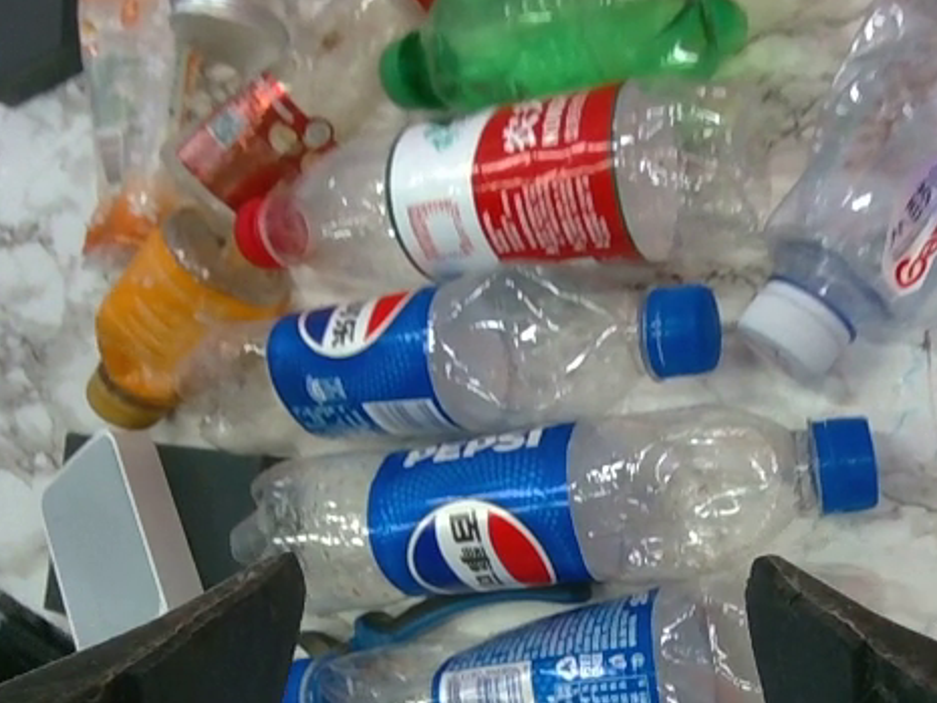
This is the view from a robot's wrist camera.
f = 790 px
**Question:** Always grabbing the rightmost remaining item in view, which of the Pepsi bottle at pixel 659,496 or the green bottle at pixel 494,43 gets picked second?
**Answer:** the green bottle

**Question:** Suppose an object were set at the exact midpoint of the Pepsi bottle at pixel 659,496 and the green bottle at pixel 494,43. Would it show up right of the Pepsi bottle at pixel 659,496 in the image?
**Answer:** no

